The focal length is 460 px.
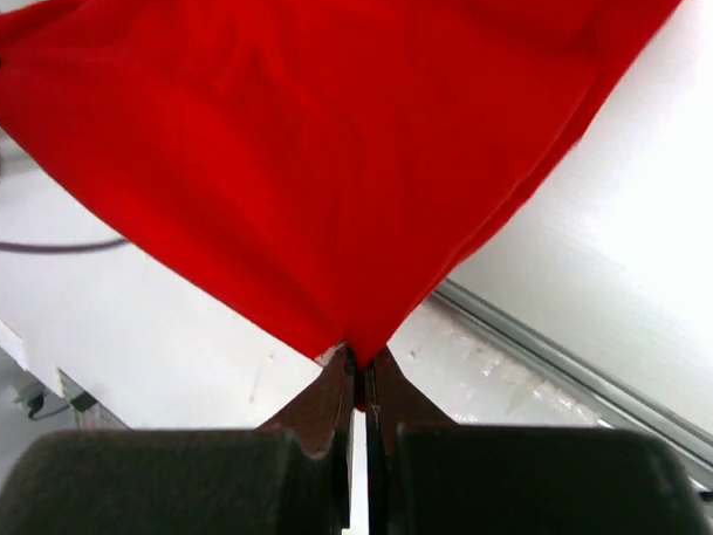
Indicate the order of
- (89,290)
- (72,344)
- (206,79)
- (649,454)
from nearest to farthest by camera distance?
1. (649,454)
2. (206,79)
3. (89,290)
4. (72,344)

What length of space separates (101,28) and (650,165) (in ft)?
0.92

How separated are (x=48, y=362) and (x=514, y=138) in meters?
0.82

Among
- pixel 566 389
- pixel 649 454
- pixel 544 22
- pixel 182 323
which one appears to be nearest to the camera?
pixel 649 454

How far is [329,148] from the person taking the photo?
0.23 m

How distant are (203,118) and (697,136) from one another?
0.23m

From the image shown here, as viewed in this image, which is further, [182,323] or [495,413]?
[182,323]

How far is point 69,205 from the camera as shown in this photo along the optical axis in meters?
0.50

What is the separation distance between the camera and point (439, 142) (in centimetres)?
22.2

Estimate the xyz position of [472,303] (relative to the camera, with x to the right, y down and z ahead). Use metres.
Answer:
(0.076, 0.024, 0.299)

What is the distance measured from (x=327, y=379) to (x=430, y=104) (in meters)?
0.16

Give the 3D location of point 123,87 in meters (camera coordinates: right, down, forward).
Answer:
(-0.113, -0.087, 0.224)

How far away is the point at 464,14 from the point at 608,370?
0.21 metres

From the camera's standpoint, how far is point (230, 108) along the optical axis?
229mm

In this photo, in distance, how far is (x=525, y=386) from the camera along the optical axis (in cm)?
30.0

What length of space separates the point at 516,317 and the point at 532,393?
0.182ft

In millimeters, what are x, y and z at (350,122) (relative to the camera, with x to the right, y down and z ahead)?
(-3, -72, 231)

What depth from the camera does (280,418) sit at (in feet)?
0.27

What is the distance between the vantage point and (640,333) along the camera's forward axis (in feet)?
0.82

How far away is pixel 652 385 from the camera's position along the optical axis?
260mm

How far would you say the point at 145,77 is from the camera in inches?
9.00

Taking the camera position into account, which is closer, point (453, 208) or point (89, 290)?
point (453, 208)
